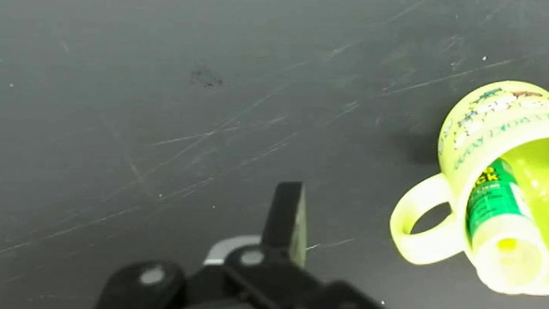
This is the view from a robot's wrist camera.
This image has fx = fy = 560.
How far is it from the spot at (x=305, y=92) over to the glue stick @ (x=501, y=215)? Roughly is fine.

about 0.15 meters

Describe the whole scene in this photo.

A pale yellow mug with printed decoration lies on its side at the right of a dark, scratched surface. A green and white tube with a pale cap end sits partly inside the mug. Black gripper parts are visible, blurry, at the bottom edge.

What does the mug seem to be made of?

Glazed ceramic, by the look of it.

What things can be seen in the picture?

A yellow mug, a green and white tube, a dark scratched surface and part of a black gripper are in view.

